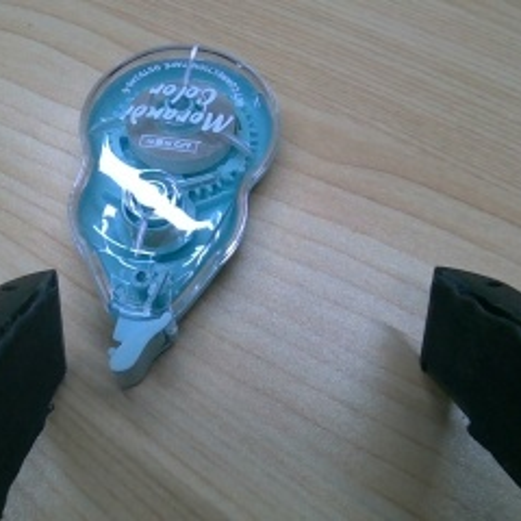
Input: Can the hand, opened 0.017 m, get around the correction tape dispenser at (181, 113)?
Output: no
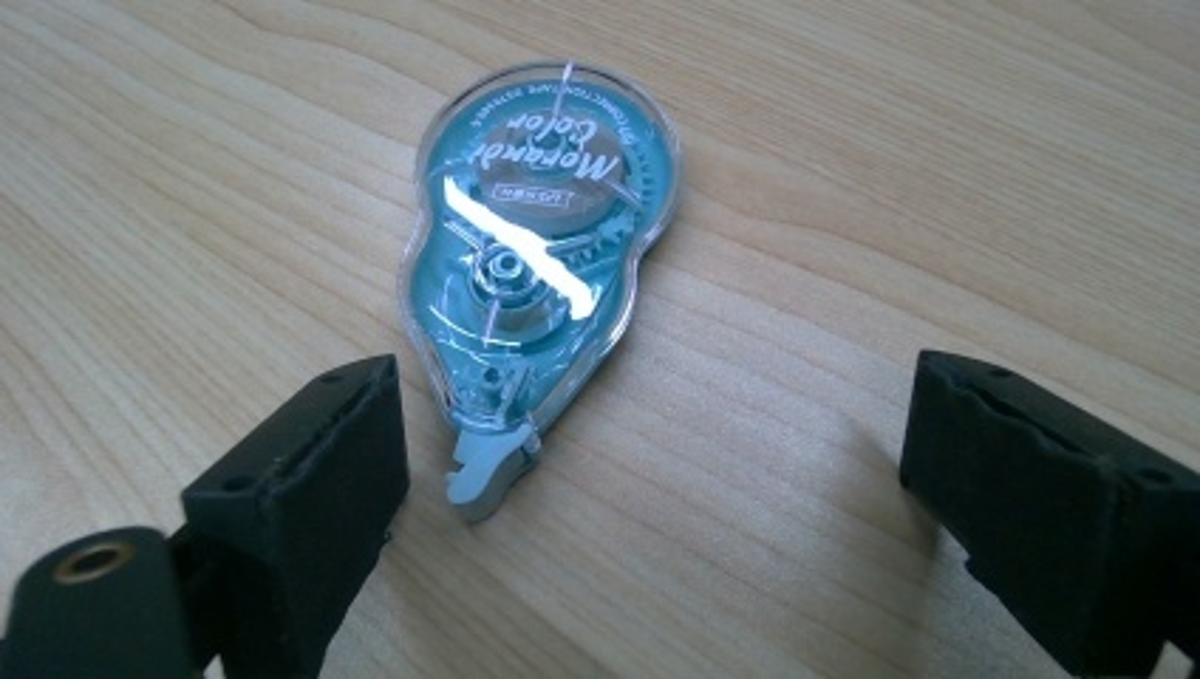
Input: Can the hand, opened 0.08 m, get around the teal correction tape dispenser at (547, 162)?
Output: yes
